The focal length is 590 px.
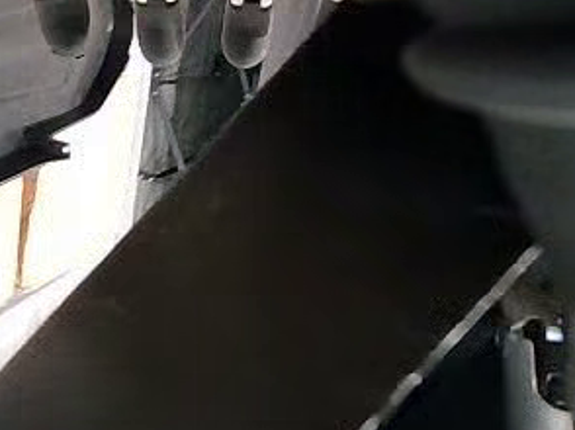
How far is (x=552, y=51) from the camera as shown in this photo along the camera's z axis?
0.06 m

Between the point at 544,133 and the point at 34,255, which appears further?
the point at 34,255

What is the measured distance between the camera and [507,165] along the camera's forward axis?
70 millimetres

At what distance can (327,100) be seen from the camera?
9.3 cm

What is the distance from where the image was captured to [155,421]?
108 millimetres

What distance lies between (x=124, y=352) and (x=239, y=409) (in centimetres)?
2.4

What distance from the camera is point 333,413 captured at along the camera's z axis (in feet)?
0.30

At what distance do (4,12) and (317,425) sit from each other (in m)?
0.35

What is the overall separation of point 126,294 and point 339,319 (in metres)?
0.04

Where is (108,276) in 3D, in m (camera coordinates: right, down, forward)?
(-0.035, 0.012, 0.114)

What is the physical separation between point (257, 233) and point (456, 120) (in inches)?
1.43

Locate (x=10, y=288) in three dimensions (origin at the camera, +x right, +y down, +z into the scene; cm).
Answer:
(-22.5, 6.1, 46.4)

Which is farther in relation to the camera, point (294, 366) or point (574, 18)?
point (294, 366)

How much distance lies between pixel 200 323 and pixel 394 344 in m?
0.04

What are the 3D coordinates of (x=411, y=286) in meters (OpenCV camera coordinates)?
(0.017, 0.010, 0.090)

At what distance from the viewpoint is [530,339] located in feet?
0.61

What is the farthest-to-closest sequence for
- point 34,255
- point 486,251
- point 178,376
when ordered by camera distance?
point 34,255 → point 178,376 → point 486,251

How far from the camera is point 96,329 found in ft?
0.36

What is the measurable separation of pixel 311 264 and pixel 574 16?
51mm

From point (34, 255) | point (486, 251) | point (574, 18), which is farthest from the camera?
point (34, 255)

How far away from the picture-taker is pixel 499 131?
0.07 meters

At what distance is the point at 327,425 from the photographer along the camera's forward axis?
92 millimetres

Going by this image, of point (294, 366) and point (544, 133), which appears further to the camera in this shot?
point (294, 366)
